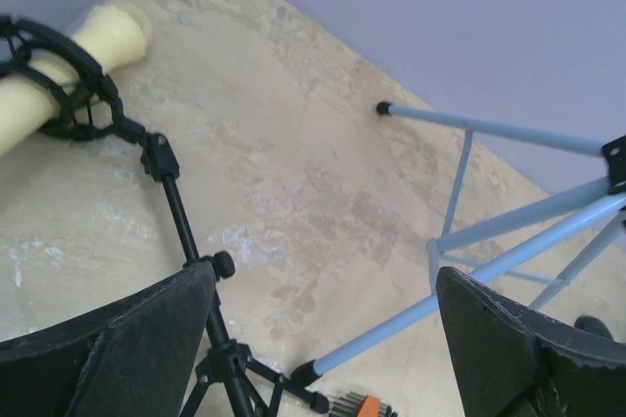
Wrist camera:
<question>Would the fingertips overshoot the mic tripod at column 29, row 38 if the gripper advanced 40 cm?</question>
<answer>yes</answer>
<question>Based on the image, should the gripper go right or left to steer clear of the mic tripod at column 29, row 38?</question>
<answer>right</answer>
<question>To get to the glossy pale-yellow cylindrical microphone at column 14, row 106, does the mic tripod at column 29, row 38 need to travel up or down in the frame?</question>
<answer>down</answer>
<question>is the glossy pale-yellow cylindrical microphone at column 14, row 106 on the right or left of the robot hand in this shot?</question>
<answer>left</answer>
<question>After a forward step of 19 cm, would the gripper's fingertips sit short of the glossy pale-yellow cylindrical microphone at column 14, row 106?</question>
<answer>no</answer>
